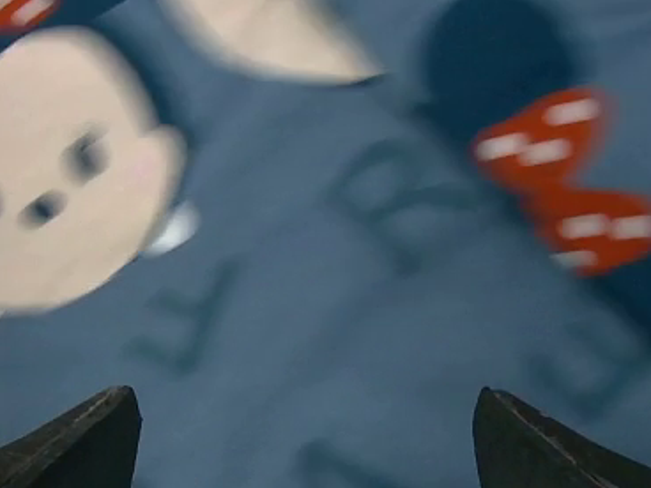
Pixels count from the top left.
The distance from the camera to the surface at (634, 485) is 9 centimetres.
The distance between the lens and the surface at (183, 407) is 30 centimetres.
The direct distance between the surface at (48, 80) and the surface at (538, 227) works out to 24 centimetres.
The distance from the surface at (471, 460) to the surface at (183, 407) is 13 centimetres.
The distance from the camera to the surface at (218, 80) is 32 centimetres.
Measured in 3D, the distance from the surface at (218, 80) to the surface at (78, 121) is 7 centimetres.
